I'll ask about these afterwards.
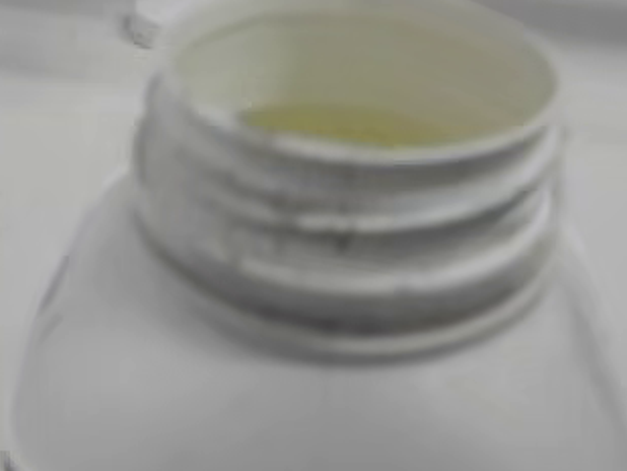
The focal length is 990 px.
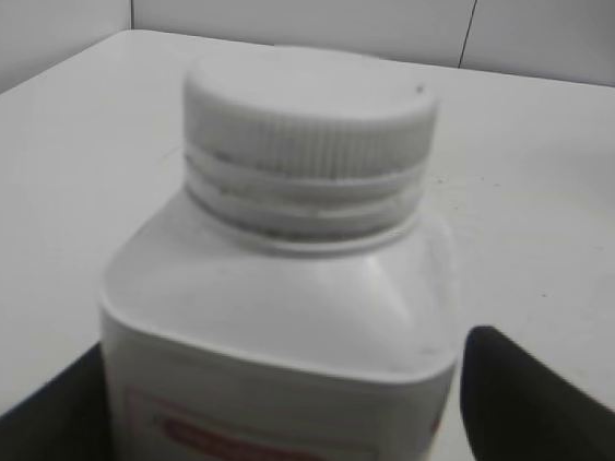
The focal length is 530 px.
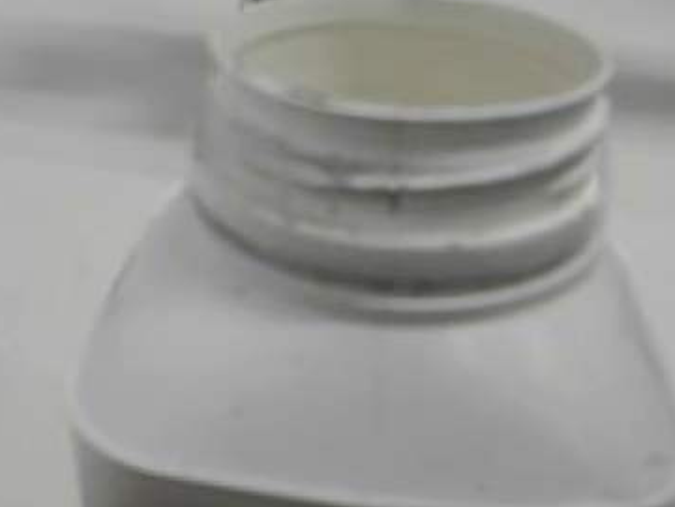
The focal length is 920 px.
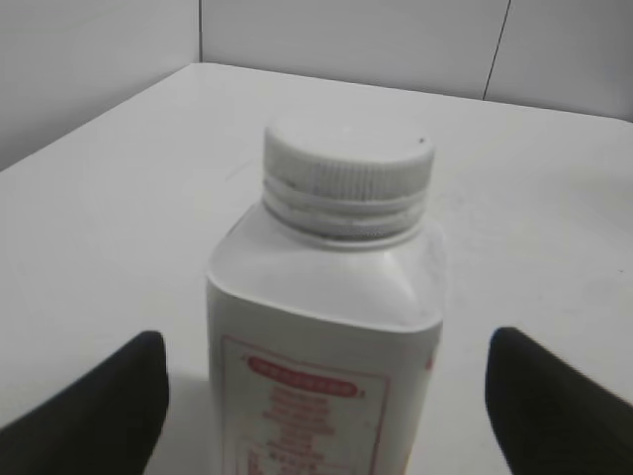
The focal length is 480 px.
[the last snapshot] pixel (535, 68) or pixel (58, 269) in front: Pixel (58, 269).
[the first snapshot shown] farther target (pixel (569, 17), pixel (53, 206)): Pixel (569, 17).
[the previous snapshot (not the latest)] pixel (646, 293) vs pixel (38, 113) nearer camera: Pixel (646, 293).
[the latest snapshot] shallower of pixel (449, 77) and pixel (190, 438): Pixel (190, 438).
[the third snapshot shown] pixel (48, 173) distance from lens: 33.6 cm.
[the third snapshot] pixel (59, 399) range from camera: 23.7 cm.
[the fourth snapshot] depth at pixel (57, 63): 42.2 cm.
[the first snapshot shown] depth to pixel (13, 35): 37.3 cm.
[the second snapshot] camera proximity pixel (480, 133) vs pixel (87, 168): Pixel (87, 168).
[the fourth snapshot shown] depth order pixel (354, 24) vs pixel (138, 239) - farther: Pixel (354, 24).
